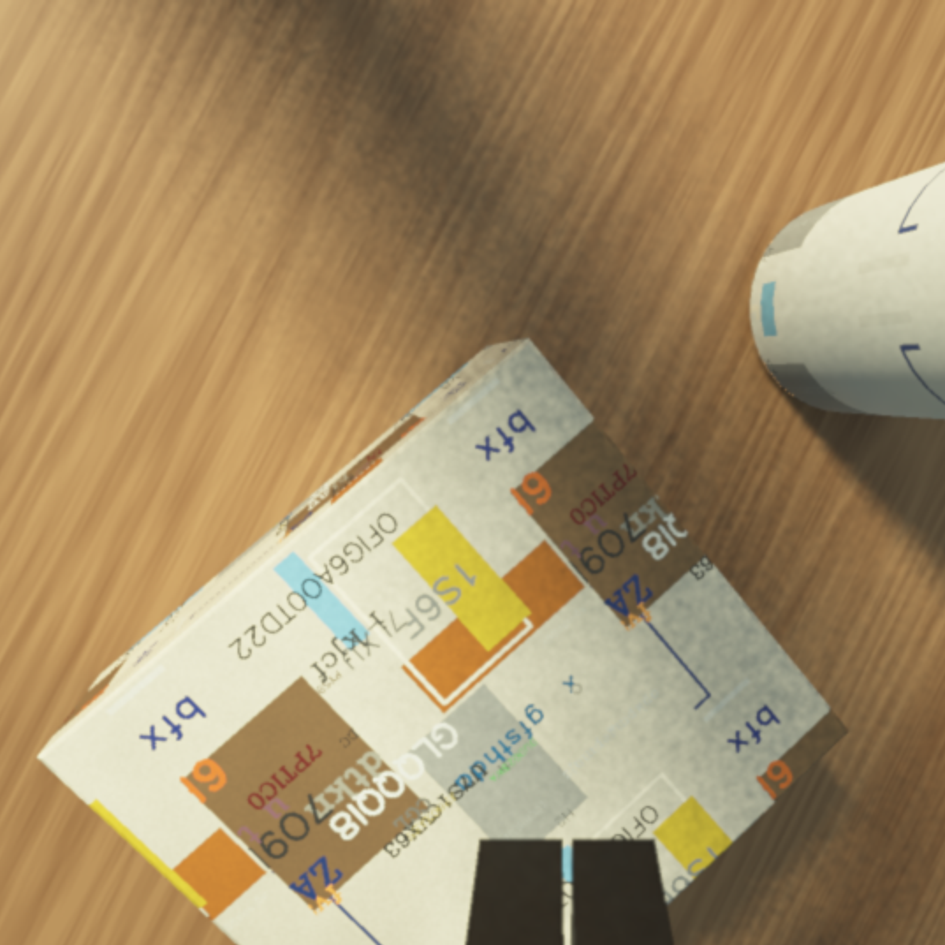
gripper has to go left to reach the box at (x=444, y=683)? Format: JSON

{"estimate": true}

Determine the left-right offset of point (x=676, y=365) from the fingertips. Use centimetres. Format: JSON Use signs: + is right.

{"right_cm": 2.9}

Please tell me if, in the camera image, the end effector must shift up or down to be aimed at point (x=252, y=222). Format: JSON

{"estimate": "up"}

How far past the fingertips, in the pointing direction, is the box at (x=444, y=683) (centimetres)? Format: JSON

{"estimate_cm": 7.4}

